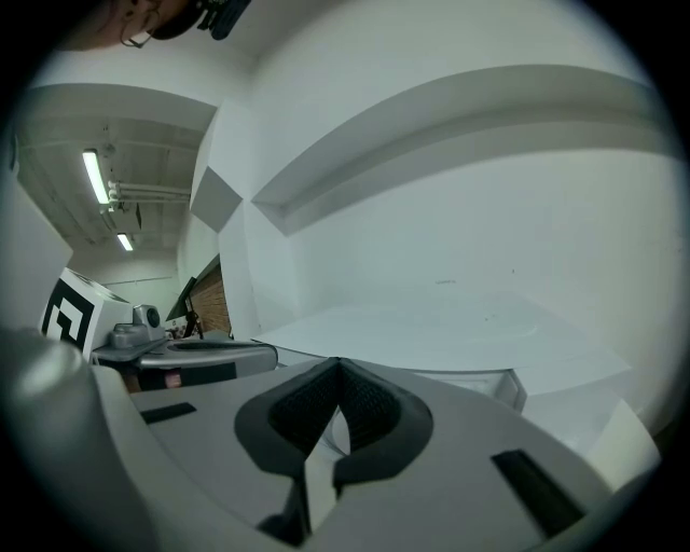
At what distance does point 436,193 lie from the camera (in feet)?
1.211

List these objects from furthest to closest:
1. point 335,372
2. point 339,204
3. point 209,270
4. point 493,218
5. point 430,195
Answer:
point 209,270
point 339,204
point 430,195
point 493,218
point 335,372

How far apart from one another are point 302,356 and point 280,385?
0.122 m

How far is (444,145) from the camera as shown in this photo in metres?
0.332

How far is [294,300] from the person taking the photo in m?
0.694

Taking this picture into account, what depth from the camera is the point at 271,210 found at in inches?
25.86

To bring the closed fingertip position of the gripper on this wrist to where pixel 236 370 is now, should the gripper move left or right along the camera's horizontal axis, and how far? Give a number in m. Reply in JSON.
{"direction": "left", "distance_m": 0.074}

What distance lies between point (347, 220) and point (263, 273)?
383 mm

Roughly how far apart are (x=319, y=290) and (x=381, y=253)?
11.01 inches

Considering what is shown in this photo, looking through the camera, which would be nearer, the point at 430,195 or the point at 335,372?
the point at 335,372

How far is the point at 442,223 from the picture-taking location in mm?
371

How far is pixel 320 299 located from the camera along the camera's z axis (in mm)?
621

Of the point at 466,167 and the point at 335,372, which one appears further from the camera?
the point at 466,167

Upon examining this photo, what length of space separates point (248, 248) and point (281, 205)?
0.263 meters

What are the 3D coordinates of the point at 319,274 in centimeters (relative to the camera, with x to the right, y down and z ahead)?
(-9.8, -0.6, 61.1)

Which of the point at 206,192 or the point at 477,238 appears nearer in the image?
the point at 477,238

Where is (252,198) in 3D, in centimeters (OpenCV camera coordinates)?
(-37.4, -31.2, 57.0)

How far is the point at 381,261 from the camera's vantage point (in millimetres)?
474

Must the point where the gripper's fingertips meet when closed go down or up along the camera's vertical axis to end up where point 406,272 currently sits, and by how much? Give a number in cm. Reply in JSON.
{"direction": "up", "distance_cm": 6.4}

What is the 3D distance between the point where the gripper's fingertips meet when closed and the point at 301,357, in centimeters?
9.9

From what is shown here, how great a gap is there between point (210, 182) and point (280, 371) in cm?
80.9

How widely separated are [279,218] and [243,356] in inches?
27.65

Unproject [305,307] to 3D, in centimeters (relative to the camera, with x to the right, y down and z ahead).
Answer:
(-17.0, 13.5, 67.5)

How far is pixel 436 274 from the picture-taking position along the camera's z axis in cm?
39.3

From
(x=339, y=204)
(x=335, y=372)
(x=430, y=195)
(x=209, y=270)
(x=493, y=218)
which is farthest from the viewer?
(x=209, y=270)

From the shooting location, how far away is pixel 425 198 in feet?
1.268

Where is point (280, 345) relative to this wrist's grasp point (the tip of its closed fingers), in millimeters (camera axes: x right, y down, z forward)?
(-85, 46, 106)
